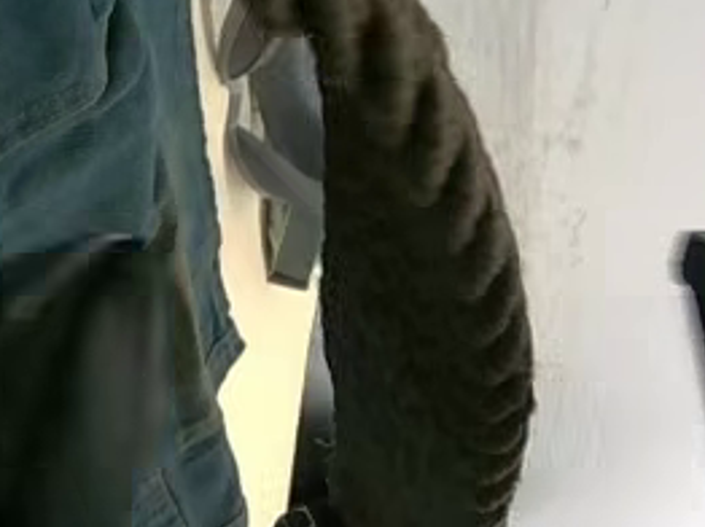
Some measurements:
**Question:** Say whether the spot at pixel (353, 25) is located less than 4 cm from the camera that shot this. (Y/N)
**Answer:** N

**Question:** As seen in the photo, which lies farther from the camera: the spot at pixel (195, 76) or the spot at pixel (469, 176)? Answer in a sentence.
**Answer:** The spot at pixel (195, 76), it's more distant.

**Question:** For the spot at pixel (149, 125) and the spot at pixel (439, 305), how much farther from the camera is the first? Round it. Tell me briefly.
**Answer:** 27 cm, approximately.

